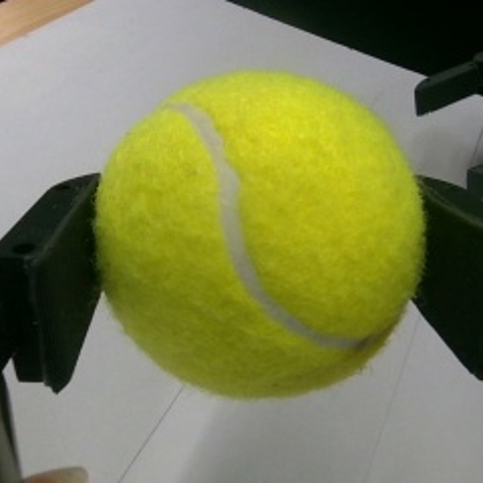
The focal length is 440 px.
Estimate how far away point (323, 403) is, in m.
0.215
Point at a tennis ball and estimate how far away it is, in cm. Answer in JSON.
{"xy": [260, 224], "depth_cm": 5.9}
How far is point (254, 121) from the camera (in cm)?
6.2
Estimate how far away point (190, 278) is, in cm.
6.2
